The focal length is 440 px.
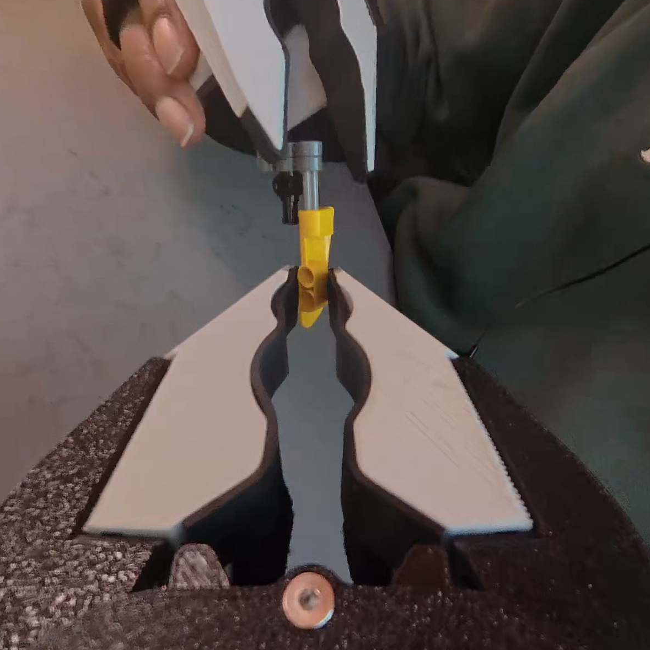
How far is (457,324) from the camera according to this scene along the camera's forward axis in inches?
9.81

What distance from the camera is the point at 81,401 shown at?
0.518 ft

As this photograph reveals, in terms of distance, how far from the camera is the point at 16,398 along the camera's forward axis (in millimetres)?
147

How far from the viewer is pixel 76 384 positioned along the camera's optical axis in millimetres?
160

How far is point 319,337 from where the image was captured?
238 mm

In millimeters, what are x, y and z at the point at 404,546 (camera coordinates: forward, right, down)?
(70, 12, 35)

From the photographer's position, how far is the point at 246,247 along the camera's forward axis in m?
0.245

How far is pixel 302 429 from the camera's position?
0.201 m

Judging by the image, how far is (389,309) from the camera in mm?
112

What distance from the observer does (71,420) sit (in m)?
0.153

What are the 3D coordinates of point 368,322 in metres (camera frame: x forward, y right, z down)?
(0.108, 0.010, -0.001)

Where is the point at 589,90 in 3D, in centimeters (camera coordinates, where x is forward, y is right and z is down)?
(22.3, 13.2, -11.8)
